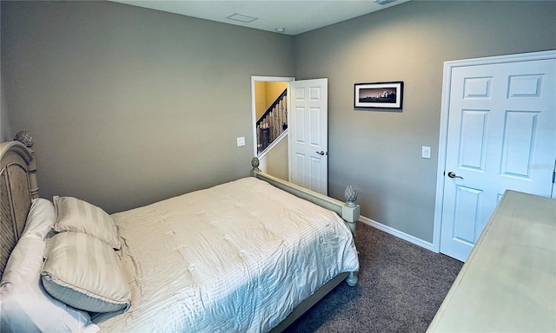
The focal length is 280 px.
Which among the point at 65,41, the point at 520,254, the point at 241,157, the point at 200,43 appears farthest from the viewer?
the point at 241,157

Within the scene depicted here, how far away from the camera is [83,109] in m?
2.73

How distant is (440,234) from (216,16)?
138 inches

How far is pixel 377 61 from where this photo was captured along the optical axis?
3.33 metres

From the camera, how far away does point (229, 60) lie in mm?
3680

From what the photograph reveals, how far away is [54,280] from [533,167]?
10.9ft

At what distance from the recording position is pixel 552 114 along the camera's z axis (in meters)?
2.23

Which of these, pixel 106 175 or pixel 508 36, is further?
pixel 106 175

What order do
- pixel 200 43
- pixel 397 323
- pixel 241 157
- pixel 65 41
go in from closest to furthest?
pixel 397 323 → pixel 65 41 → pixel 200 43 → pixel 241 157

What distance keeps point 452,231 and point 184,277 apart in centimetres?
271

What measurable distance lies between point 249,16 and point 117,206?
2.59 m

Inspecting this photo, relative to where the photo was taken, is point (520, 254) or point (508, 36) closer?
point (520, 254)

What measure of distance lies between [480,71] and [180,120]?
3108 millimetres

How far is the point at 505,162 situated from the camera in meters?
2.52

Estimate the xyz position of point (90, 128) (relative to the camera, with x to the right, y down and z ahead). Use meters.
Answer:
(-1.84, -0.37, 2.79)

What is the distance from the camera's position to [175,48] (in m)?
3.23

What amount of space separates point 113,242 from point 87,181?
3.93 ft

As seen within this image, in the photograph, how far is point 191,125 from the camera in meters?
3.47

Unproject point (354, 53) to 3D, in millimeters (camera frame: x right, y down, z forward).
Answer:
(950, -1418, 3553)

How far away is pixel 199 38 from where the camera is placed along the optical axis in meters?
3.38

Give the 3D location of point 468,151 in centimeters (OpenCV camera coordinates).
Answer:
(183, -15, 273)

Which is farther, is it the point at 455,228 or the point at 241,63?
the point at 241,63

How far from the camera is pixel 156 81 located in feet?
10.3
